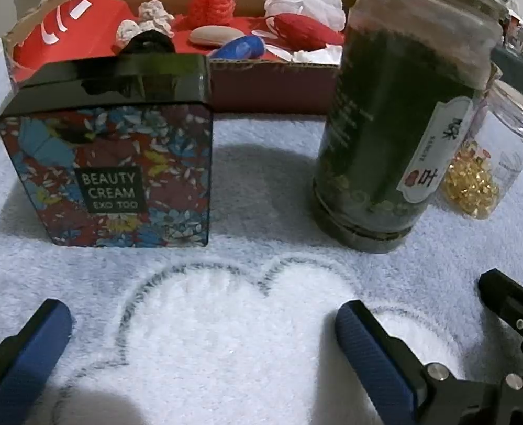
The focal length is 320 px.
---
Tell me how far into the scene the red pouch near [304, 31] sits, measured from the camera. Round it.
27 cm
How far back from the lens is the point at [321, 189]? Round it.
14 cm
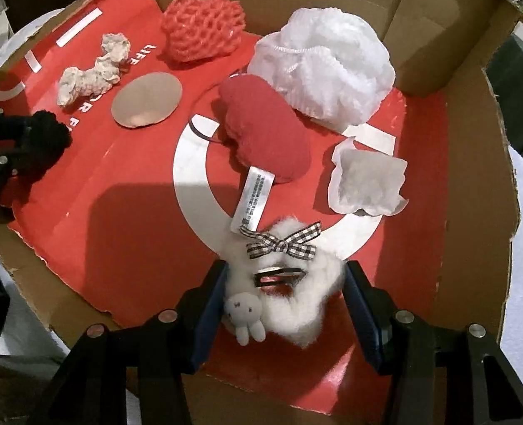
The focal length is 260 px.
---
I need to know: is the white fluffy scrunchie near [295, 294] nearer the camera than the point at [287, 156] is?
yes
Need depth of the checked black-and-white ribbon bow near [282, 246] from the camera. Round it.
12 cm
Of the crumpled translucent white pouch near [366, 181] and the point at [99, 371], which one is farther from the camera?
the crumpled translucent white pouch near [366, 181]
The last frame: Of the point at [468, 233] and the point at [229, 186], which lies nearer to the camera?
the point at [468, 233]
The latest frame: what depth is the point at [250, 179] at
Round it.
13 cm
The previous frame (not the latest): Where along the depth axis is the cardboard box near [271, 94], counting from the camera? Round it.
18 cm
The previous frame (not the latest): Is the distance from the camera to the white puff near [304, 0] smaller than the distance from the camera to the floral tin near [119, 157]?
no
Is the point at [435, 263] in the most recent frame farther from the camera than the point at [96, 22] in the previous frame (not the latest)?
no
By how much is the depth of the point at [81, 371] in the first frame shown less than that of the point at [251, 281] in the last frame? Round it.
3 cm
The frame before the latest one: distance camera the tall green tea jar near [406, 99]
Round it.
9 cm
